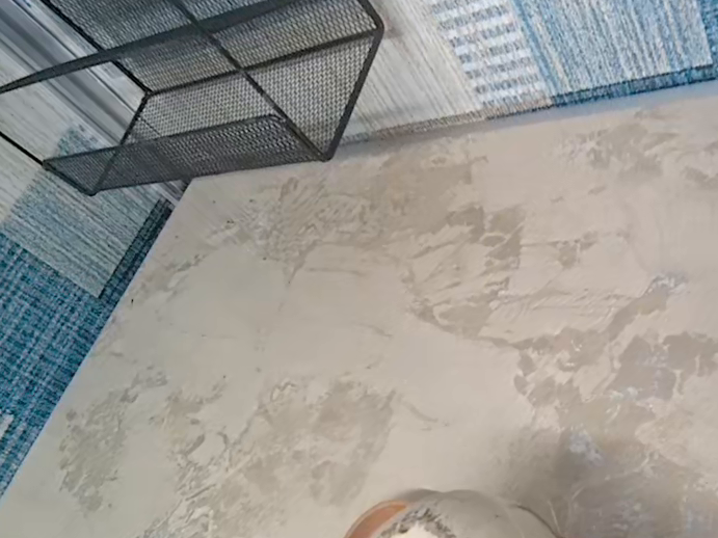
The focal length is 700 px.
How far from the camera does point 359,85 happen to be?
55.0 cm

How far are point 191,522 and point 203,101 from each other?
0.375m

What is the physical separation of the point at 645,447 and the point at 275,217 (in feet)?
1.469

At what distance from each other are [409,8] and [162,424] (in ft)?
1.200

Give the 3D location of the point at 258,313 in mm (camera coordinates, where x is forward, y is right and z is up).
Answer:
(625, -77, -38)

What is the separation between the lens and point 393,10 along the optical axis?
22.94 inches

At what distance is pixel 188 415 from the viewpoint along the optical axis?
1.972ft

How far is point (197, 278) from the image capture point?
724mm

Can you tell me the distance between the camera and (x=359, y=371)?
0.500 m

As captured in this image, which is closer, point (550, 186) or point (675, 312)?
point (675, 312)

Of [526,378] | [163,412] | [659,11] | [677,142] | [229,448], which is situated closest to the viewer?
[526,378]

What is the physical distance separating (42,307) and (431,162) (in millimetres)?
460

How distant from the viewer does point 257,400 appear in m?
0.556

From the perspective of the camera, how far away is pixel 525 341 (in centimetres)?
41.8

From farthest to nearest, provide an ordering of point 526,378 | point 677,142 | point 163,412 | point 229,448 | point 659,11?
1. point 163,412
2. point 229,448
3. point 659,11
4. point 677,142
5. point 526,378

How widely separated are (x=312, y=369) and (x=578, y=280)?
0.213 meters

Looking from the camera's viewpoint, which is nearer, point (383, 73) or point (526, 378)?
point (526, 378)

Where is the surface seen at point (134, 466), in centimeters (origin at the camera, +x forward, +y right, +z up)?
(60.7, -17.2, -15.2)

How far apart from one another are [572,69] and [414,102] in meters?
0.155

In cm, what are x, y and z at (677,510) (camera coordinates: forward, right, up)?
(29.5, 14.8, -10.5)

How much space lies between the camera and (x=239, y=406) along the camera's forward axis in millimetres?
565

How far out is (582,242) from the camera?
43.5 centimetres

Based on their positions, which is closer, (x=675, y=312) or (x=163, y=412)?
(x=675, y=312)
